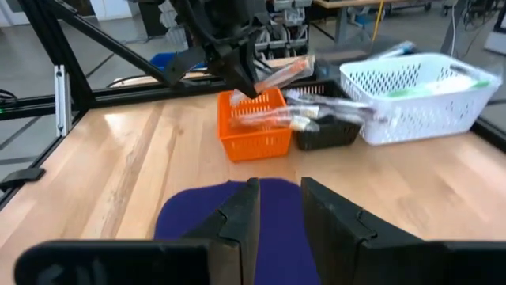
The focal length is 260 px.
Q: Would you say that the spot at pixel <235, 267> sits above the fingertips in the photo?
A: no
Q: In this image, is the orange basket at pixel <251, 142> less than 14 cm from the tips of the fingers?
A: no
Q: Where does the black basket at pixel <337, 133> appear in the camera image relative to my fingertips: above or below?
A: above
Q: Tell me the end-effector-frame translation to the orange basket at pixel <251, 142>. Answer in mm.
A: left 14 mm, down 73 mm and forward 250 mm
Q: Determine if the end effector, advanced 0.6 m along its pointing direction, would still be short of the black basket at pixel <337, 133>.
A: no
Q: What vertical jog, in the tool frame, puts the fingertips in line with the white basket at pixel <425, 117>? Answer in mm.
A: down 38 mm
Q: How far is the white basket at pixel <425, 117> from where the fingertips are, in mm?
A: about 358 mm
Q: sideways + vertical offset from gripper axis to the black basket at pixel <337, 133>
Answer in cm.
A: right 11.3 cm and down 6.3 cm
